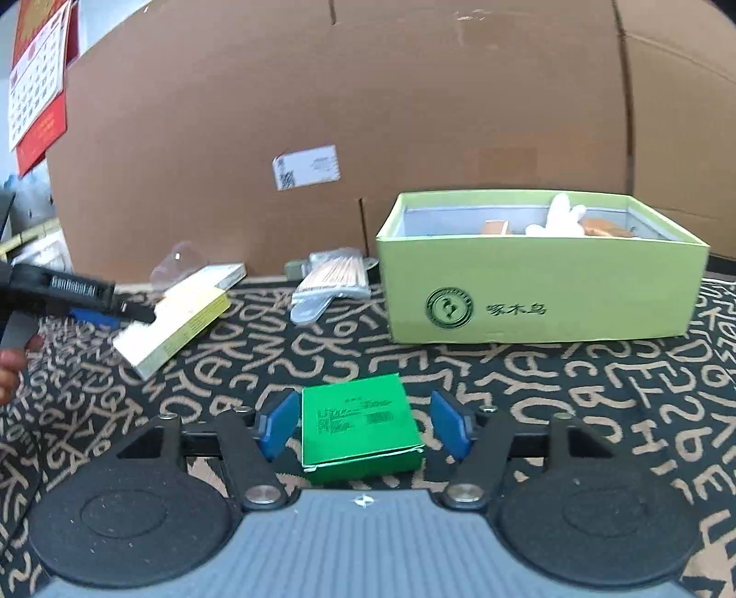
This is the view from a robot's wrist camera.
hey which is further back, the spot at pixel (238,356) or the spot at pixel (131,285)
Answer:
spot at pixel (131,285)
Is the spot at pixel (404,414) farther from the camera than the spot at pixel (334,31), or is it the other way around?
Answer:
spot at pixel (334,31)
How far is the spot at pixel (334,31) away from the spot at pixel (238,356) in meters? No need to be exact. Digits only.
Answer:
0.36
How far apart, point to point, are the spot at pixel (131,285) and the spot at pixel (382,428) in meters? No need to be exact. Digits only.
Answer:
0.56
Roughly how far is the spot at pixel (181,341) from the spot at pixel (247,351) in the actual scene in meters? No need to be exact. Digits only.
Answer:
0.07
